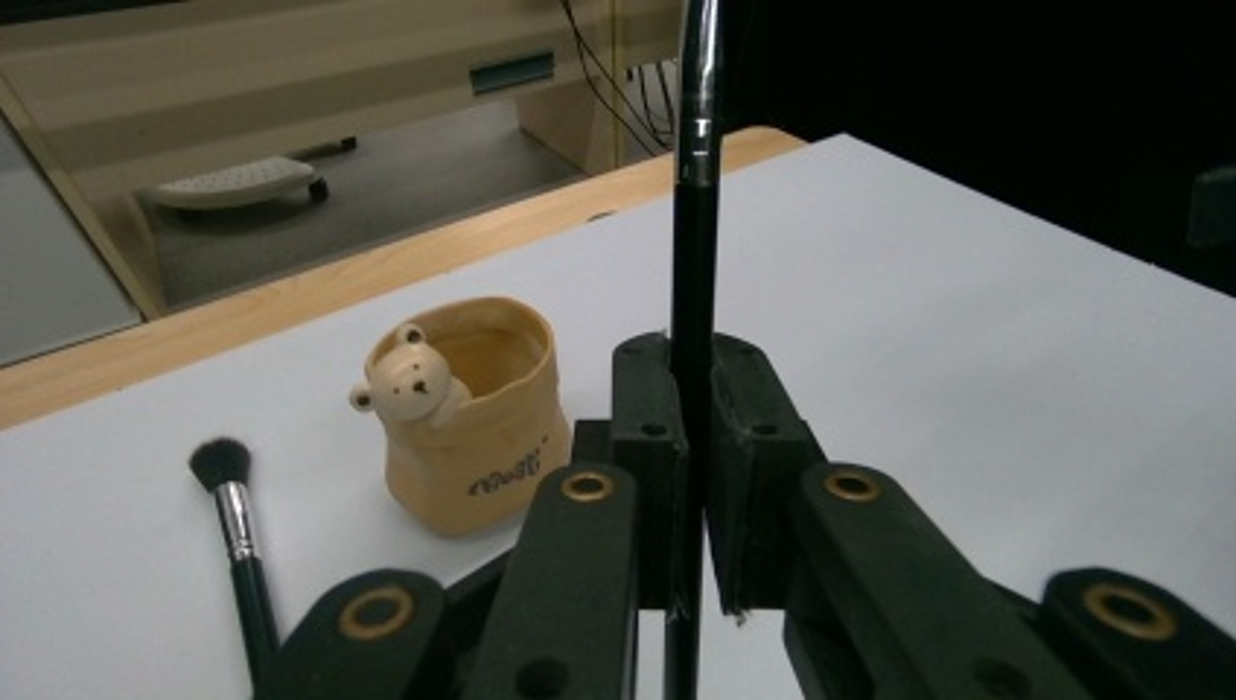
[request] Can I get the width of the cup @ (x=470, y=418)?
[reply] It measures about 3.0 in.
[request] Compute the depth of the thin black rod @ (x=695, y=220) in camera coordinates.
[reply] About 3.5 in from the camera.
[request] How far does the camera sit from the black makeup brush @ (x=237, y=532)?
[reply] About 10.8 in from the camera.
